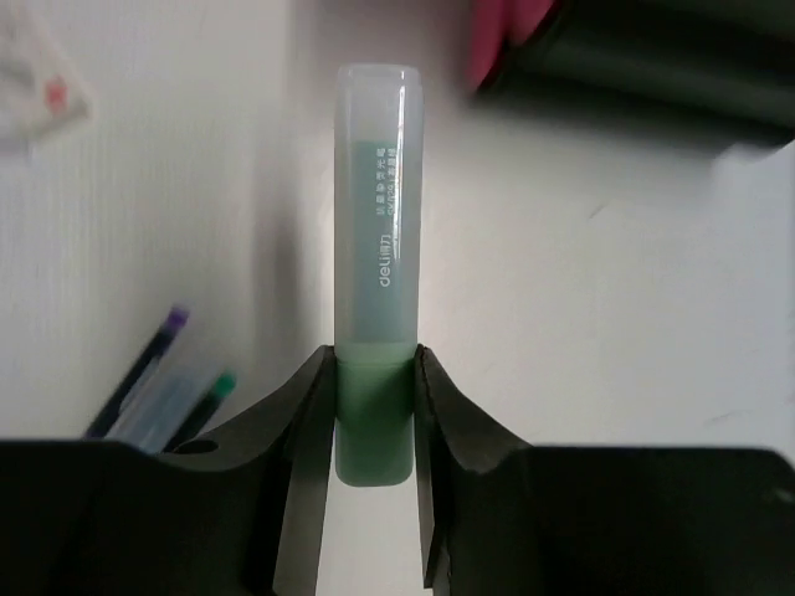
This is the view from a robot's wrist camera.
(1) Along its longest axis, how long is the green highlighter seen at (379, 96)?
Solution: The overall length of the green highlighter seen at (379, 96) works out to 0.116 m.
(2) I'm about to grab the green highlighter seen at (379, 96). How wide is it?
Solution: The real-world width of the green highlighter seen at (379, 96) is close to 0.023 m.
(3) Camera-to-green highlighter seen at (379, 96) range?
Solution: The range from the camera to the green highlighter seen at (379, 96) is 0.129 m.
